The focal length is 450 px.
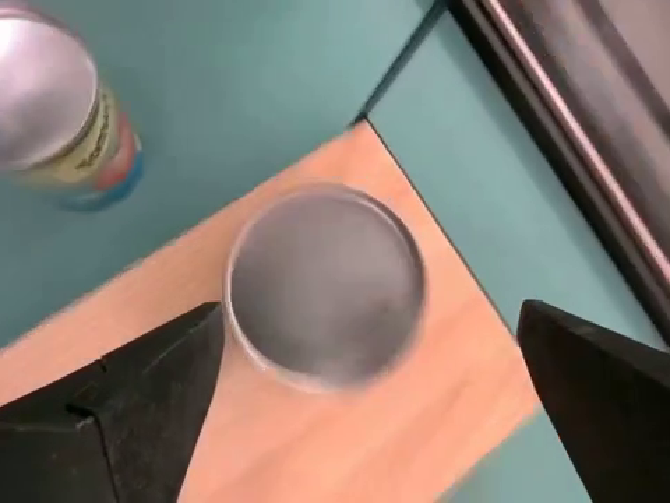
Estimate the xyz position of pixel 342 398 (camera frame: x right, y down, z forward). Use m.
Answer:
(0.004, 0.078, 0.243)

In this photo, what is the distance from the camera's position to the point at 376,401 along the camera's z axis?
246 millimetres

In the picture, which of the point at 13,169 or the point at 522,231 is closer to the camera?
the point at 13,169

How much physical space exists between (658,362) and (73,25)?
320 mm

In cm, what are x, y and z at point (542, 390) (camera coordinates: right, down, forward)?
(4.5, 3.0, 9.8)

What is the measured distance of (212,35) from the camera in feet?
0.94

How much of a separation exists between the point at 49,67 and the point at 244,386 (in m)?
0.16

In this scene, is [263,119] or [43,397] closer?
[43,397]

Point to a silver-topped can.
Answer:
[324, 285]

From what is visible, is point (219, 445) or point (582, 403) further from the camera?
point (219, 445)

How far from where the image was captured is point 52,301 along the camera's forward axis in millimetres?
254

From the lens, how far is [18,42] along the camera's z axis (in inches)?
6.83

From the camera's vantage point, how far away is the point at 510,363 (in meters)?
0.26

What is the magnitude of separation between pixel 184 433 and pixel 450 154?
0.27 metres

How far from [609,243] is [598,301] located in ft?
0.14

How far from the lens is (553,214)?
32.8 centimetres

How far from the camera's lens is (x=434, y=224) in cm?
26.1

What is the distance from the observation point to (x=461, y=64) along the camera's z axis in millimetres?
321
